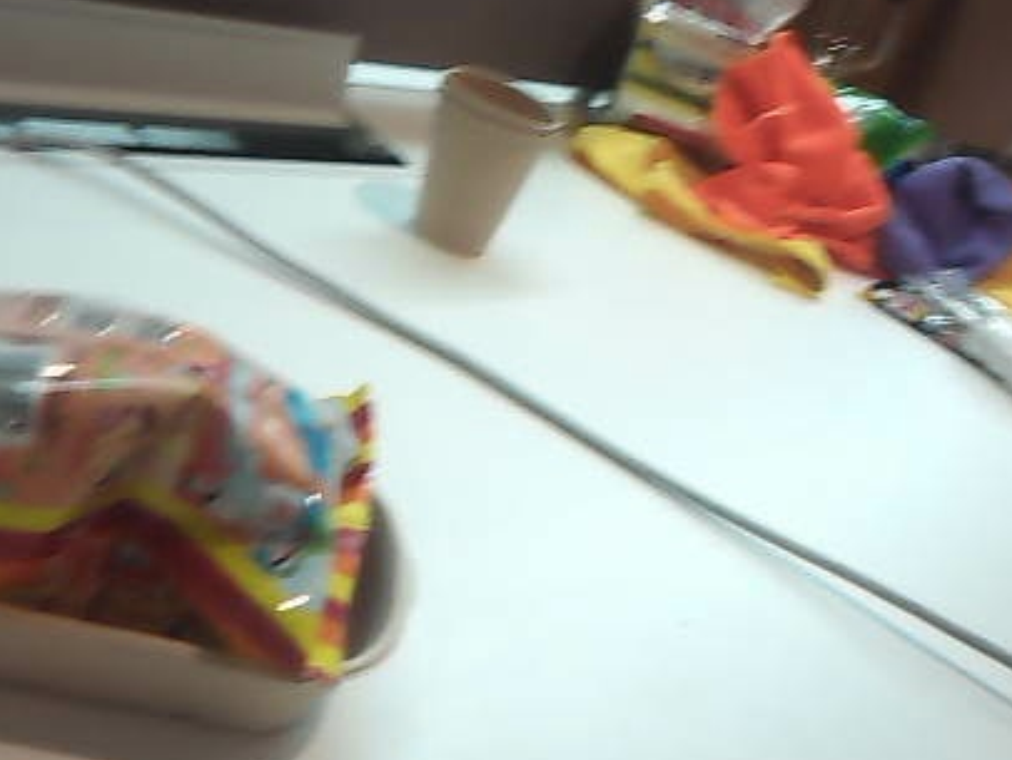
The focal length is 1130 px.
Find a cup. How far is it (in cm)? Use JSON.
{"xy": [492, 125], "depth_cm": 66.9}
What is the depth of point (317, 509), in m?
0.313
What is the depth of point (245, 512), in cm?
31.5
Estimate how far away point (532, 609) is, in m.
0.465
